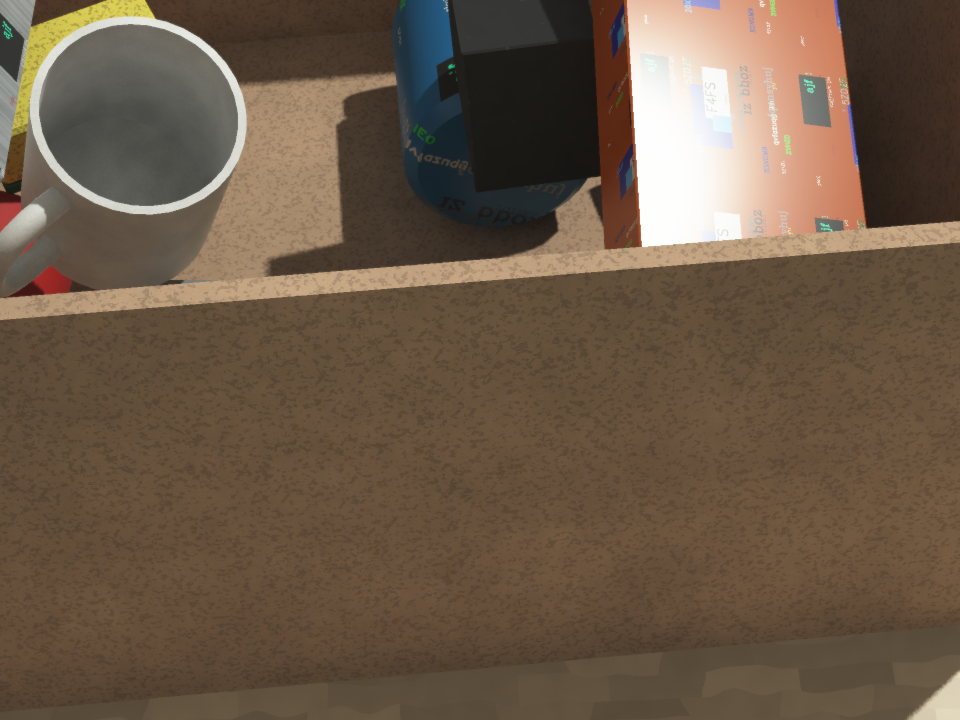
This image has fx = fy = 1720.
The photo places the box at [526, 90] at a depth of 66.7 centimeters.
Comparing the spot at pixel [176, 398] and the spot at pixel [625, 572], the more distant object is the spot at pixel [625, 572].
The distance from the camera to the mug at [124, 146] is 67.7 centimeters.
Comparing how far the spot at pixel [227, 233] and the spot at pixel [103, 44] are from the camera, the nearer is the spot at pixel [103, 44].
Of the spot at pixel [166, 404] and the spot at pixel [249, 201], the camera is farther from the spot at pixel [249, 201].
